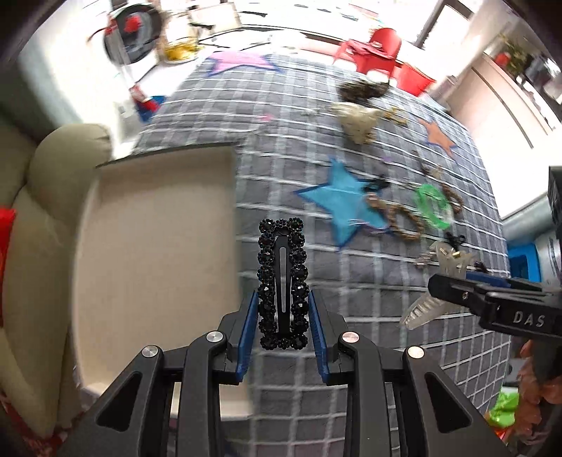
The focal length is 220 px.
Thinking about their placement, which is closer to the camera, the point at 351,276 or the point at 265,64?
the point at 351,276

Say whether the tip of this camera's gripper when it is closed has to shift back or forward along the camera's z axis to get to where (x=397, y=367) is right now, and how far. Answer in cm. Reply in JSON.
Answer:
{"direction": "back", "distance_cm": 6.9}

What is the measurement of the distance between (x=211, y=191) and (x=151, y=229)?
85 mm

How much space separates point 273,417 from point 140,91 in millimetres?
1379

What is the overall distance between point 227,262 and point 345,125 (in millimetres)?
250

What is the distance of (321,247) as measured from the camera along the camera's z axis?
24.1 centimetres

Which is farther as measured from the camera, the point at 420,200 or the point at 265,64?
the point at 265,64

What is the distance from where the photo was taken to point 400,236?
0.259 meters

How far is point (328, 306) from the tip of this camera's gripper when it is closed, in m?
0.109

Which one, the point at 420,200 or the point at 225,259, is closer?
the point at 225,259

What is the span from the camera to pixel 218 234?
8.95 inches

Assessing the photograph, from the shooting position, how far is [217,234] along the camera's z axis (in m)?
0.227

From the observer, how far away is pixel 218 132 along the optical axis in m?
0.276

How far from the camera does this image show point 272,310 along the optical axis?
11.8 centimetres

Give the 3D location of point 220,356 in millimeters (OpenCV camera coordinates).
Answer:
(-24, 44, 71)

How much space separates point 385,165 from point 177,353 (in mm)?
343

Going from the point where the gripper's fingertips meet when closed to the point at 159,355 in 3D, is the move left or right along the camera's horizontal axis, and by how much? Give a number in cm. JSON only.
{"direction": "left", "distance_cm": 4.6}

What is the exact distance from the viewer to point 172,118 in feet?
0.914

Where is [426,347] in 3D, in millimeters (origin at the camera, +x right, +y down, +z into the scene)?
(192, 144, 218)

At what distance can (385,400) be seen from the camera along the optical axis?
0.148 feet

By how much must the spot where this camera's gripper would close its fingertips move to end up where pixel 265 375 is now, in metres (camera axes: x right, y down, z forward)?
(-0.019, 0.104, 0.061)

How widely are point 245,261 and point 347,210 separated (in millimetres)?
139

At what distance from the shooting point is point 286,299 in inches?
4.62

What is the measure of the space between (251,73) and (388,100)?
305 millimetres

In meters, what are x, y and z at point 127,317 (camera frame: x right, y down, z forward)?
(-0.173, 0.085, 0.184)

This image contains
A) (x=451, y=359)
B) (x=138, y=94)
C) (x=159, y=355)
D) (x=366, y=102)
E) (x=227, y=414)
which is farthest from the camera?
(x=138, y=94)

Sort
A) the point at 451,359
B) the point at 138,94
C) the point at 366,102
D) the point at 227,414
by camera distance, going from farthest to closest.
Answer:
the point at 138,94 > the point at 366,102 > the point at 451,359 > the point at 227,414
